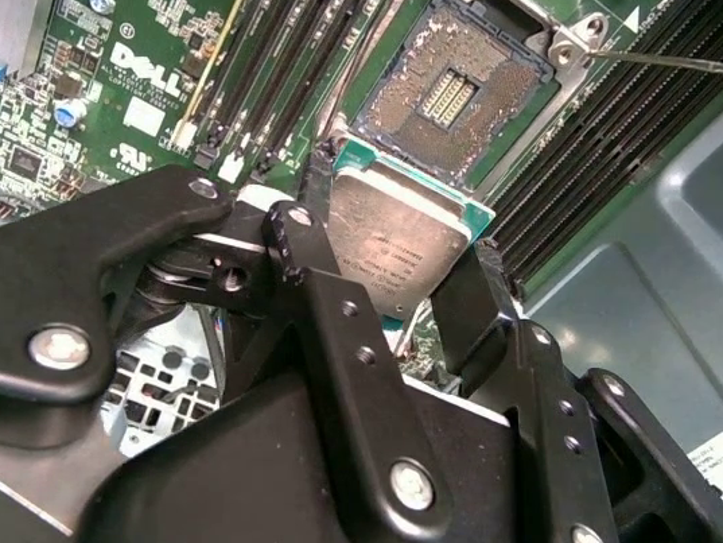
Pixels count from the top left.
What's the difference between how far point (536,360) is and how far point (603,488) is from the camera?
(A) 27mm
(B) 38mm
(C) 53mm
A
Estimate the real-world distance between point (477,276) and point (706,158).
(A) 72mm
(B) 234mm
(C) 423mm
(D) 129mm
D
Which of point (477,276) and point (574,55) is at the greater distance from the camera?
(A) point (477,276)
(B) point (574,55)
B
